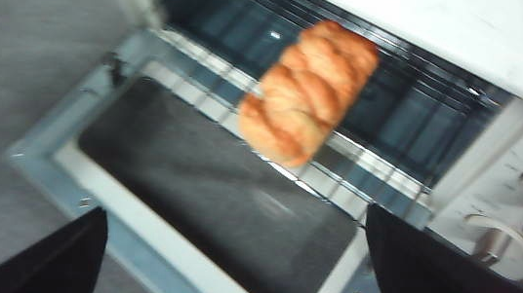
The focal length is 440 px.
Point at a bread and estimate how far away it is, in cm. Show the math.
Pixel: (320, 74)
Endpoints: (259, 151), (352, 32)
Apparent size = √((352 - 259)² + (151 - 32)²) = 151 px
Actual size ≈ 10.0 cm
Depth = focal length · actual size / apparent size = 440 · 10.0 / 151 = 29.1 cm
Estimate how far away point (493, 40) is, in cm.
17.2
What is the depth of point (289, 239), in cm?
34.8
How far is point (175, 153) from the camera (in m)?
0.39
